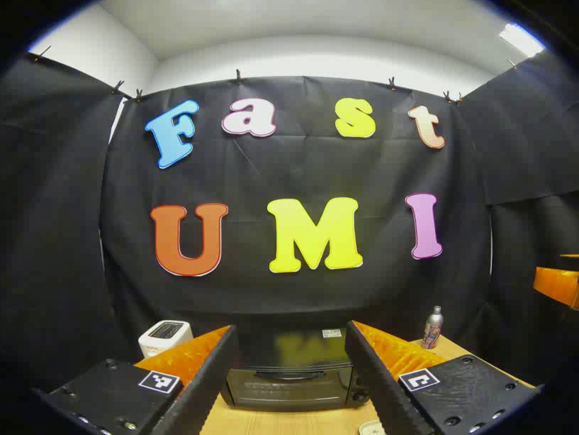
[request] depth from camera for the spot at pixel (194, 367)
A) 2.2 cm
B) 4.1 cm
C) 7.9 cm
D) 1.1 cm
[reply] C
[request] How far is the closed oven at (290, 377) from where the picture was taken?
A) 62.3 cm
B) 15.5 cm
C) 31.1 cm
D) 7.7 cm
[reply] C
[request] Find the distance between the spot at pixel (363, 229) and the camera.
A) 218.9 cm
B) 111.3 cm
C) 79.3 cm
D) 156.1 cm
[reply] C
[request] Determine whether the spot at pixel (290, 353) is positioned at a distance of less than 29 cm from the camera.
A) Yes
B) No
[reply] B
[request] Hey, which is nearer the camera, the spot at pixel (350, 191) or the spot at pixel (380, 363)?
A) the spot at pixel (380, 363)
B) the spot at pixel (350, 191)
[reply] A
